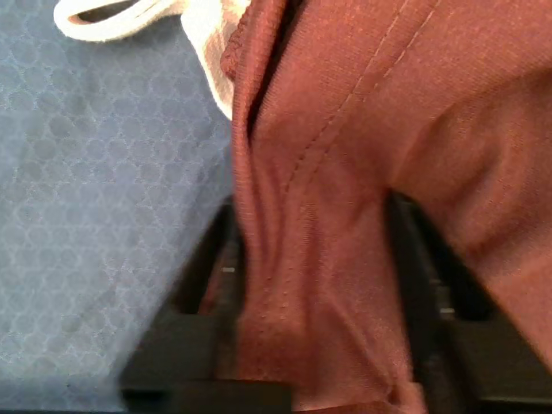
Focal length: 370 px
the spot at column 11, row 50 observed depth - 111 mm.
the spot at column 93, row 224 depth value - 127 mm.
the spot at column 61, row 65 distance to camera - 114 mm.
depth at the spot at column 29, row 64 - 112 mm.
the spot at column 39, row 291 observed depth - 130 mm.
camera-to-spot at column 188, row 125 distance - 122 mm.
